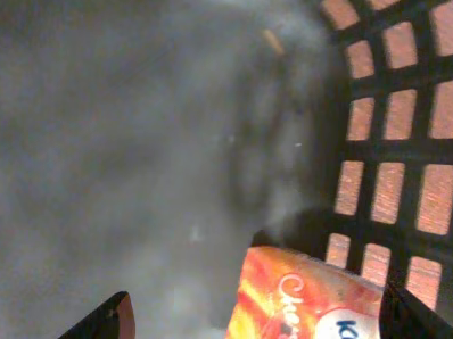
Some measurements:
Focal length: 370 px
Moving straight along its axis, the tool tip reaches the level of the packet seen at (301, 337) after 1.3 inches.
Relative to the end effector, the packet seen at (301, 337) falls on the right.
